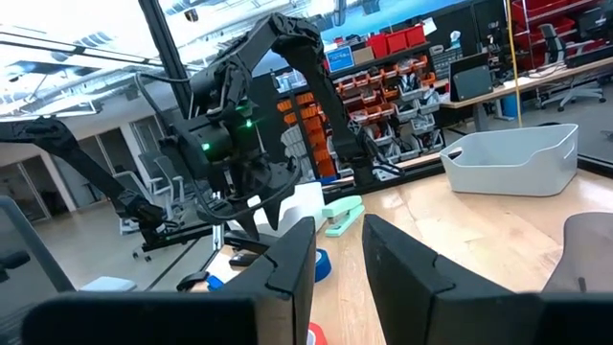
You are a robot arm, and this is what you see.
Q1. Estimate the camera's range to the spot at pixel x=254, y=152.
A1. Close to 0.46 m.

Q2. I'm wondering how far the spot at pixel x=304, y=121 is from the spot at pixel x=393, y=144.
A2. It comes to 0.85 m.

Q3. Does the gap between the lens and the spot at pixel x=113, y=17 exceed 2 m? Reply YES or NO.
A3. YES.

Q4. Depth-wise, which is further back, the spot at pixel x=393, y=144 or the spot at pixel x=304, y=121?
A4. It's the spot at pixel x=304, y=121.

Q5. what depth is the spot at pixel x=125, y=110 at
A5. 4.81 m.

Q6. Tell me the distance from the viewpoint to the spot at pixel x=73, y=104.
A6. Estimated at 4.62 m.

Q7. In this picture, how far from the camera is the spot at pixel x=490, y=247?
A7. Roughly 0.41 m from the viewpoint.

